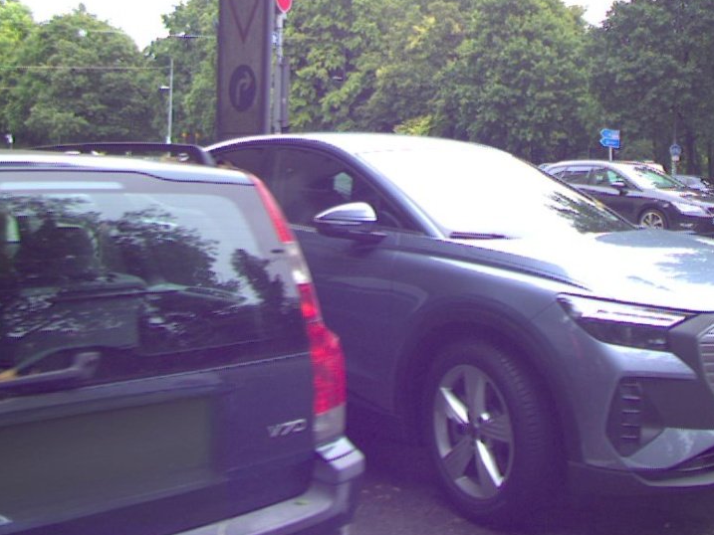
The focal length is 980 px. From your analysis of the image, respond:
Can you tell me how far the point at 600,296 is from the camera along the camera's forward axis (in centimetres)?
373

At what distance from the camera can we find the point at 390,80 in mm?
71934

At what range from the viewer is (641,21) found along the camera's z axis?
2095 inches

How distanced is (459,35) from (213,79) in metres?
63.7

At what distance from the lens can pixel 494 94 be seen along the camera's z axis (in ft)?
202

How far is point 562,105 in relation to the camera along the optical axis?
6335 centimetres

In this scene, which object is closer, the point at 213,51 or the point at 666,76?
the point at 213,51

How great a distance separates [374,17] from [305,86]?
26.4 feet

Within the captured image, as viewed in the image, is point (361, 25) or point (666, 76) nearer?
point (666, 76)

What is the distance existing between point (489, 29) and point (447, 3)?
715 centimetres

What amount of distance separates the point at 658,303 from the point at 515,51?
197ft

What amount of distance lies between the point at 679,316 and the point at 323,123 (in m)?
75.3

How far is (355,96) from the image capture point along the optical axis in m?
76.6

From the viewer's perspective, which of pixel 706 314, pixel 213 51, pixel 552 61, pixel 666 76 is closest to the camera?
pixel 706 314

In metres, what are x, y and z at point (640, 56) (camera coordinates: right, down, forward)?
(15.62, -11.16, 52.77)

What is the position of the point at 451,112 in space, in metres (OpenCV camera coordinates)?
(6.78, -10.61, 68.93)

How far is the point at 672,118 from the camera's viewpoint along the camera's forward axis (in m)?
54.3

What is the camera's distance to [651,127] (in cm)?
5468

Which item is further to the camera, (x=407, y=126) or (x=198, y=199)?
(x=407, y=126)

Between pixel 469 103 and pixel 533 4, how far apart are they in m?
7.97

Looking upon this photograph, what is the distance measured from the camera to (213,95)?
8500 mm

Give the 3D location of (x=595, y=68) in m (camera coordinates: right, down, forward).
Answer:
(13.48, -10.80, 54.31)

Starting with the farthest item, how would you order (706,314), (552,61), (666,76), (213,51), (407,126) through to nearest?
(407,126) → (552,61) → (666,76) → (213,51) → (706,314)
